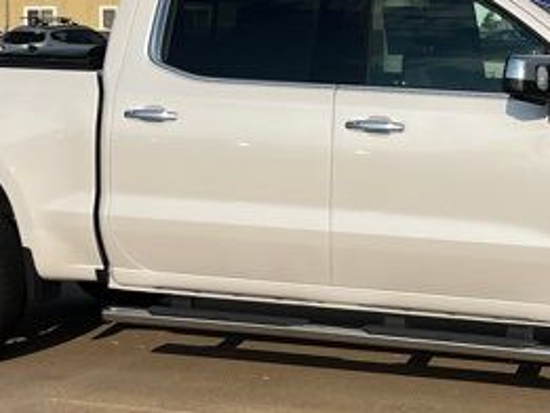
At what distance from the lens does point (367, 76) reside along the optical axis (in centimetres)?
605

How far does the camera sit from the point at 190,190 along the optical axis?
20.5 ft

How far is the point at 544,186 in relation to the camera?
566cm

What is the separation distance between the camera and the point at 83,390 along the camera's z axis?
660 cm

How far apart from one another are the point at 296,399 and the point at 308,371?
0.47 metres

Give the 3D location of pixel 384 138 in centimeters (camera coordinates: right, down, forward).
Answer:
(46, -29, 587)

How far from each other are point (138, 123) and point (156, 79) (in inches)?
8.6

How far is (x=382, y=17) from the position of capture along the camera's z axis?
20.0 ft

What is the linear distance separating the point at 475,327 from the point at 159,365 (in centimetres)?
181

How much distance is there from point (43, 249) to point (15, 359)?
0.87m

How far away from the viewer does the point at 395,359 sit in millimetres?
6993

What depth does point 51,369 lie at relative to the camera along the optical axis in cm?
701

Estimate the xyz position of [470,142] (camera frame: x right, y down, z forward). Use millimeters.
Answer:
(808, -264, 5738)

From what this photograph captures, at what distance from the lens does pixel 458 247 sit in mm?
5786

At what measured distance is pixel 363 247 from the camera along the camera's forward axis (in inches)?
234

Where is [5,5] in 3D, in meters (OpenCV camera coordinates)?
(-11.44, -8.57, 60.21)

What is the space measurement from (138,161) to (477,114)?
5.13 ft

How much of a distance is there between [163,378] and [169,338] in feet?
2.65
